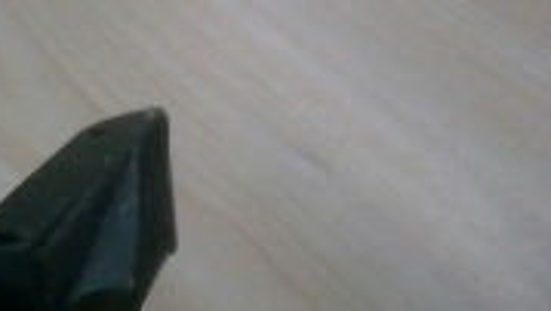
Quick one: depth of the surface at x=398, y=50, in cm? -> 14.8cm
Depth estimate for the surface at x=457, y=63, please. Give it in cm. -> 14.4cm
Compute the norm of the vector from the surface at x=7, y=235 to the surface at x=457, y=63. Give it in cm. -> 10.4cm
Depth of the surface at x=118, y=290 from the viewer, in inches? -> 3.2in
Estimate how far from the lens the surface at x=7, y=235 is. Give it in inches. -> 2.7in
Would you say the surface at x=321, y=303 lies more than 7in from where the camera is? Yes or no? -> No
